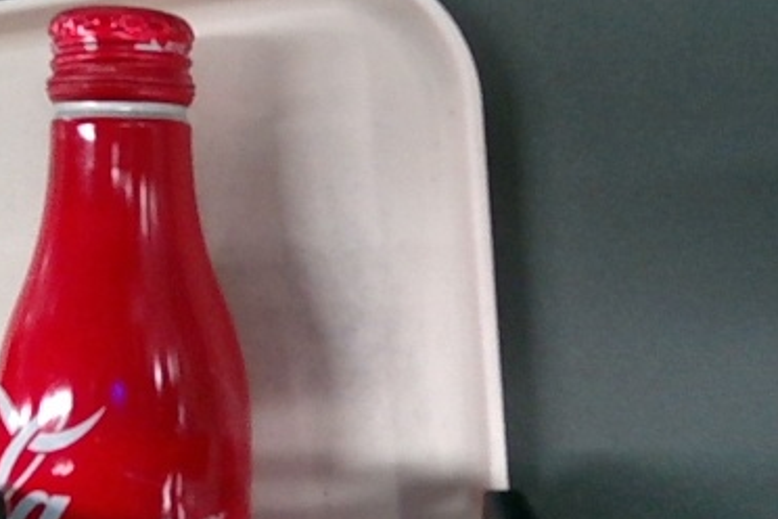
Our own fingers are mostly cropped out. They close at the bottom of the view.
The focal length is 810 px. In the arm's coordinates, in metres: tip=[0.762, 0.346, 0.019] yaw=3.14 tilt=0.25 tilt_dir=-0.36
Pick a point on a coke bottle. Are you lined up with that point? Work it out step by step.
Coke bottle: pixel (122, 417)
Where the gripper would land: (237, 506)
Error right in the image: about -0.014 m
Error up in the image: about 0.023 m
Image right, in the arm's axes = (cos(yaw), sin(yaw)) = (cos(3.14), sin(3.14)) = (-1.000, 0.002)
Image up, in the arm's axes = (-sin(yaw), cos(yaw)) = (-0.002, -1.000)
Move = error right * image right + error up * image up = -0.014 * (-1.000, 0.002) + 0.023 * (-0.002, -1.000) = (0.014, -0.023) m
New position = tip + move = (0.762, 0.346) + (0.014, -0.023) = (0.776, 0.323) m
Distance to move = sqrt(0.014^2 + (-0.023)^2) = 0.027 m
Lined up (within 0.02 m)? 0.027 >= 0.02, so no
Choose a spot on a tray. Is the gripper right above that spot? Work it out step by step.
Tray: pixel (404, 143)
Where the gripper would land: (237, 506)
Error right in the image: about 0.029 m
Error up in the image: about 0.071 m
Image right, in the arm's axes = (cos(yaw), sin(yaw)) = (cos(3.14), sin(3.14)) = (-1.000, 0.002)
Image up, in the arm's axes = (-sin(yaw), cos(yaw)) = (-0.002, -1.000)
Move = error right * image right + error up * image up = 0.029 * (-1.000, 0.002) + 0.071 * (-0.002, -1.000) = (-0.029, -0.071) m
New position = tip + move = (0.762, 0.346) + (-0.029, -0.071) = (0.733, 0.275) m
Distance to move = sqrt((-0.029)^2 + (-0.071)^2) = 0.077 m
Lined up (within 0.02 m)? 0.077 >= 0.02, so no
